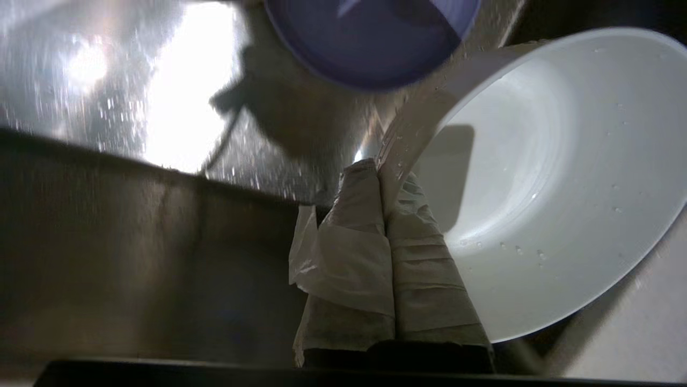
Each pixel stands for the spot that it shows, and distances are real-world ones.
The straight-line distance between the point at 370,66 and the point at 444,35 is 81 mm.
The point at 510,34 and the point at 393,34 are 131 mm apart.
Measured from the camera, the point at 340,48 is 316 mm away.
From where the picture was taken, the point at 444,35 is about 334 mm away.
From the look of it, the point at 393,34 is 325 mm from the camera.
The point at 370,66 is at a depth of 326 mm.
